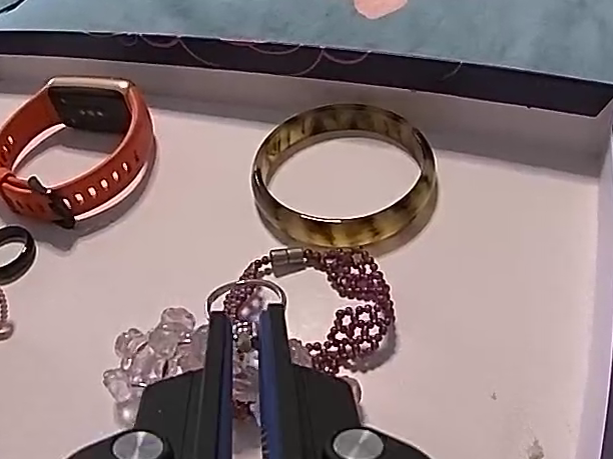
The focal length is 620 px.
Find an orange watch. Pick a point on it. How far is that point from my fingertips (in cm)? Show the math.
Where the fingertips would meet: at (245, 348), depth ≈ 12.9 cm
Orange watch: at (111, 106), depth ≈ 23.9 cm
Ahead = object depth - fingertip depth = 23.9 - 12.9 = 11.0 cm
Right of the fingertips ≈ -5.2 cm
Down from the fingertips ≈ -6.5 cm
Straight-line distance = sqrt(ahead^2 + right^2 + down^2) = sqrt(11.0^2 + (-5.2)^2 + (-6.5)^2) = 13.8 cm
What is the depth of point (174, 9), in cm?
46.1
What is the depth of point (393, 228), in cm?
18.6
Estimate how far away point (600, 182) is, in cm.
18.5
